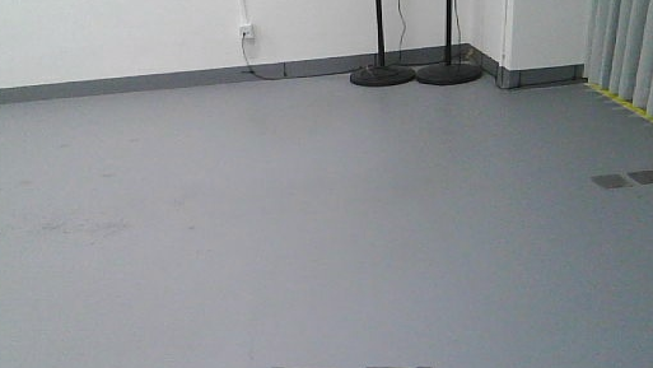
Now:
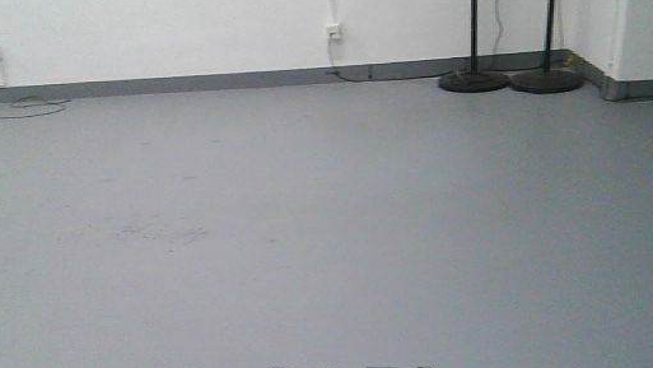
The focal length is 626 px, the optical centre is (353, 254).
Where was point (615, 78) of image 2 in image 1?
[508, 68]
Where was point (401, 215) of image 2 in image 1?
[314, 199]
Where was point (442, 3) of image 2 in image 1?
[348, 2]
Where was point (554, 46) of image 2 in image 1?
[454, 41]
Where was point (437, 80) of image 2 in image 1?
[348, 76]
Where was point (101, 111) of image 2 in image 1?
[14, 116]
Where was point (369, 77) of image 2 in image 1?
[284, 74]
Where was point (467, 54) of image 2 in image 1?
[375, 50]
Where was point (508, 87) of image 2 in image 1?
[414, 80]
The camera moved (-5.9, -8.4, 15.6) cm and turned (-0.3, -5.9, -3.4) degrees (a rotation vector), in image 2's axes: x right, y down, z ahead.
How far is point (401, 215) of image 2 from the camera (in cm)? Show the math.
Match in image 1: (314, 199)
Lens distortion: small
Without the rotation = (314, 199) rotated by (0.3, 5.9, 3.4) degrees = (382, 195)
Disparity in y = 195 − 215 = -20 px
Pixels from centre = 195 − 254 = -59 px
Depth = (focal length × move down − pixels from centre × move ahead) / disparity = (626 × (-8.4) − (-59) × 15.6) / (-20) = (-5258.4 − (-920.4)) / (-20) = -4338 / (-20) = 216.9 cm
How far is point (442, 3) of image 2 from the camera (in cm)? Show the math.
Match in image 1: (348, 2)
Lens distortion: small
Without the rotation = (348, 2) rotated by (0.3, 5.9, 3.4) degrees = (428, -1)
Disparity in x = 428 − 442 = -14 px
Pixels from centre = 428 − 353 = 75 px
Depth = (focal length × move right − pixels from centre × move ahead) / disparity = (626 × (-5.9) − 75 × 15.6) / (-14) = (-3693.4 − 1170) / (-14) = -4863.4 / (-14) = 347.4 cm
